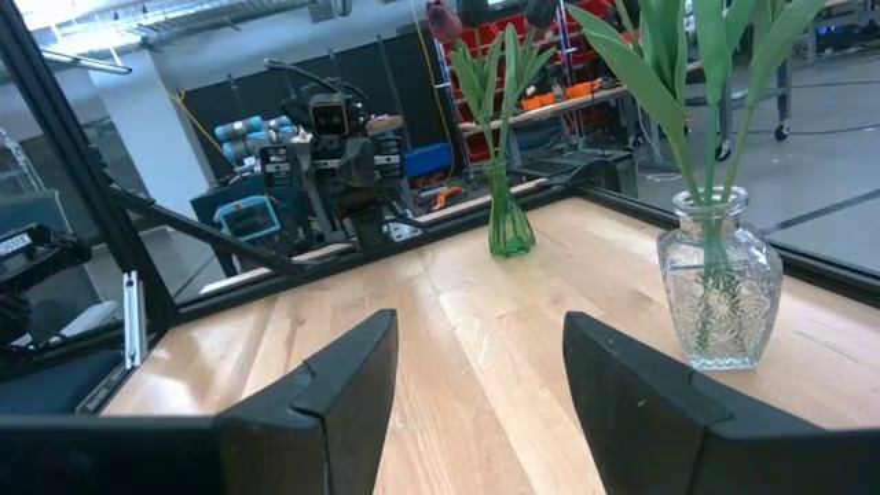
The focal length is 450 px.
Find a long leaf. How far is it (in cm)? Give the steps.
Location: (472, 91)
Edge pixels: (454, 53), (482, 114)
Apparent size = √((482 − 454)² + (114 − 53)²) = 67 px
Actual size ≈ 7.9 cm
Depth = focal length × actual size / apparent size = 450 × 7.9 / 67 = 53.1 cm
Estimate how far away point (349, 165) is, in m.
0.532
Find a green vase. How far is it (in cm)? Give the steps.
Location: (512, 235)
Edge pixels: (508, 181), (512, 255)
Apparent size = √((512 − 508)² + (255 − 181)²) = 74 px
Actual size ≈ 10.3 cm
Depth = focal length × actual size / apparent size = 450 × 10.3 / 74 = 62.6 cm
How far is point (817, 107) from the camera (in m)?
3.982
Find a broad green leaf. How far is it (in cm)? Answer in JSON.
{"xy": [712, 52], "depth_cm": 27.5}
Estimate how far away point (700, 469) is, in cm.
5.9
